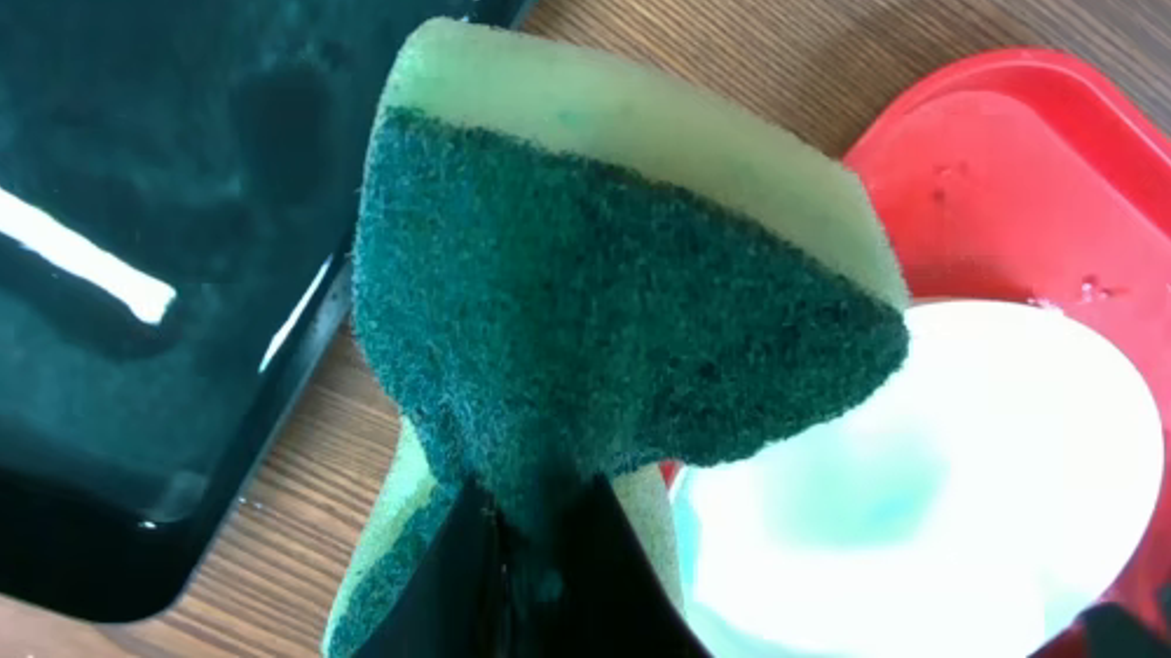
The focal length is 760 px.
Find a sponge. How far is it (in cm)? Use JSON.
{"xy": [635, 296], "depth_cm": 7.9}
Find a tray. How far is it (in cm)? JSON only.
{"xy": [108, 24], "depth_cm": 20.6}
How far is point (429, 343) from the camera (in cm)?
8.2
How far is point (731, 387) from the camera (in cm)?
8.5
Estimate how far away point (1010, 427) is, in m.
0.28
